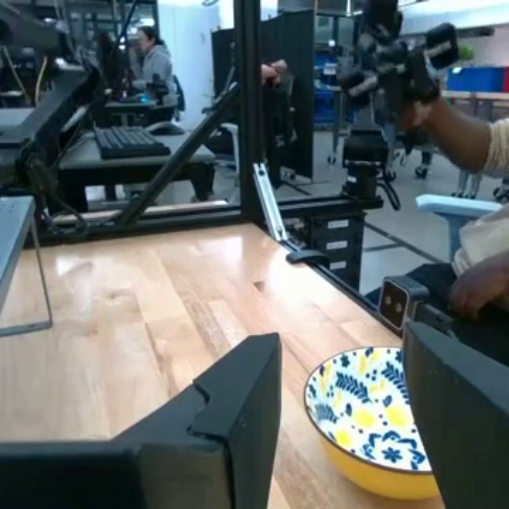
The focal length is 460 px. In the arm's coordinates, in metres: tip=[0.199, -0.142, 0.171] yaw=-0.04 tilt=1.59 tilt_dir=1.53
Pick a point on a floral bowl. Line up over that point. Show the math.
Floral bowl: pixel (369, 416)
Spot straight below the gripper: below the picture
Offset right in the picture ≈ 0.050 m
Offset up in the picture ≈ 0.183 m
Picture right, in the arm's axes = (cos(yaw), sin(yaw)) = (cos(-0.04), sin(-0.04)) = (0.999, -0.040)
Picture up, in the arm's axes = (-sin(yaw), cos(yaw)) = (0.040, 0.999)
Move = offset right × picture right + offset up × picture up = 0.050 × (0.999, -0.040) + 0.183 × (0.040, 0.999) = (0.057, 0.181) m
Goal = tip + move = (0.199, -0.142) + (0.057, 0.181) = (0.256, 0.039) m
Length of the move = √(0.057² + 0.181²) = 0.190 m
Lined up to begin with (within 0.02 m)? 0.190 ≥ 0.02, so no
